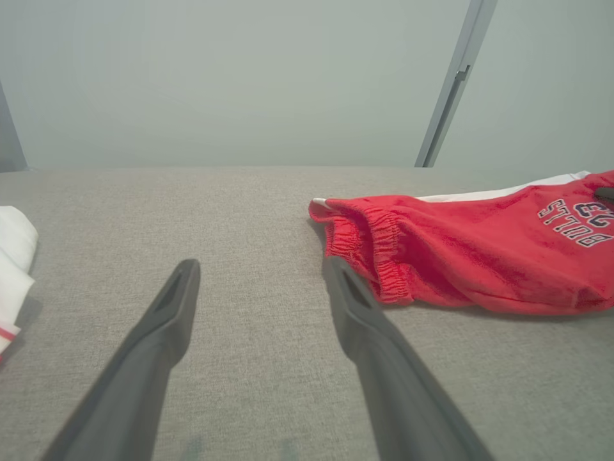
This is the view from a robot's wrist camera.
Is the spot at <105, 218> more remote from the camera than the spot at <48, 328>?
Yes.
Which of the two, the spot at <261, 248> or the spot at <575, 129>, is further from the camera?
spot at <575, 129>
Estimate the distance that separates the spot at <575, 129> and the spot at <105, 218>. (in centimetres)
123.3
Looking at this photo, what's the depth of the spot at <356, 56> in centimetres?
70.4
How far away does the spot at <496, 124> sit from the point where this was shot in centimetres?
91.5
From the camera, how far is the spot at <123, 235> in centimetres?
25.8
